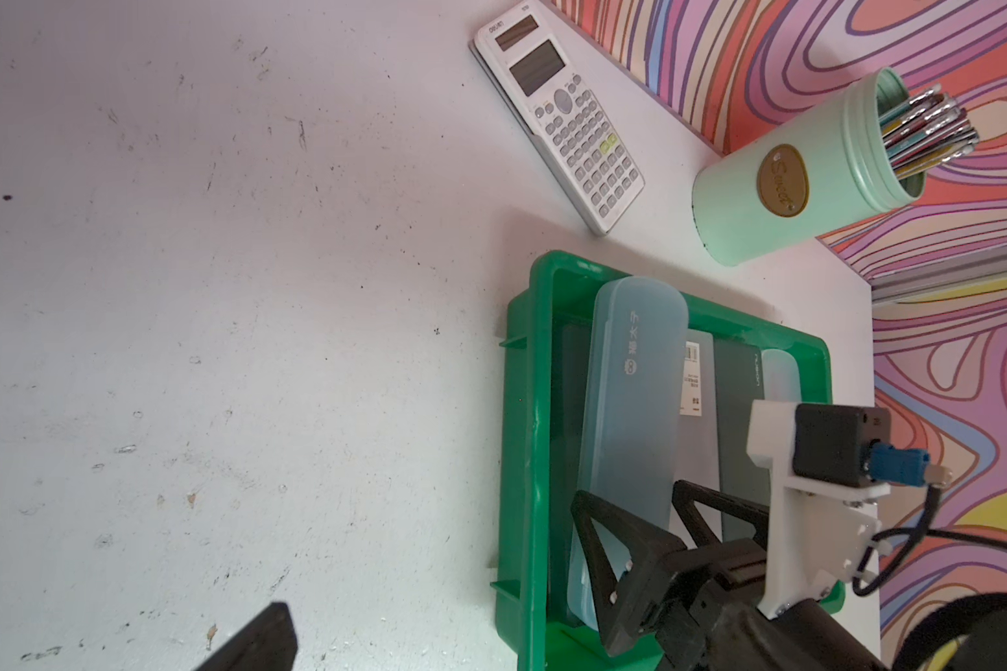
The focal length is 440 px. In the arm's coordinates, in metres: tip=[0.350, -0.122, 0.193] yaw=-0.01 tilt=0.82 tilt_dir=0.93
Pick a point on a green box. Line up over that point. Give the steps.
Green box: at (524, 439)
Going straight down, the gripper lands at: (333, 525)
Error right in the picture ≈ 0.095 m
Error up in the picture ≈ 0.045 m
Picture right, in the arm's axes = (cos(yaw), sin(yaw)) = (cos(-0.01), sin(-0.01)) = (1.000, -0.010)
Picture up, in the arm's axes = (-sin(yaw), cos(yaw)) = (0.010, 1.000)
Move = error right · picture right + error up · picture up = 0.095 · (1.000, -0.010) + 0.045 · (0.010, 1.000) = (0.095, 0.044) m
Target = tip + move = (0.350, -0.122) + (0.095, 0.044) = (0.445, -0.078) m
Distance to move = √(0.095² + 0.044²) = 0.105 m
Lined up to begin with (within 0.02 m)? 0.105 ≥ 0.02, so no
